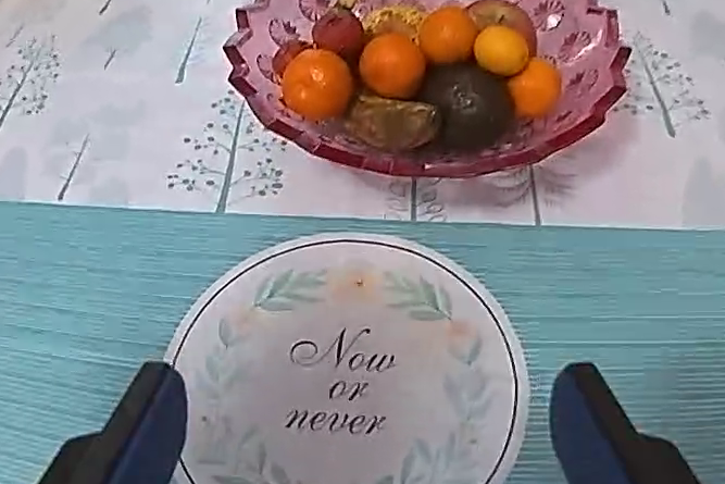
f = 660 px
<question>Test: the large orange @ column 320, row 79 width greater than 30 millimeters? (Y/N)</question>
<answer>Y</answer>
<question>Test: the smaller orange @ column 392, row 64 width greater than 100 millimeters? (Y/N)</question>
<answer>N</answer>
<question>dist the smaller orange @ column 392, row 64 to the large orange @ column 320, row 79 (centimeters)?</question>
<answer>4.8 centimeters</answer>
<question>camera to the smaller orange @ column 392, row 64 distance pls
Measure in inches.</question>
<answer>16.6 inches</answer>
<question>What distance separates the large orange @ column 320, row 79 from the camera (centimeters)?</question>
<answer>41.4 centimeters</answer>
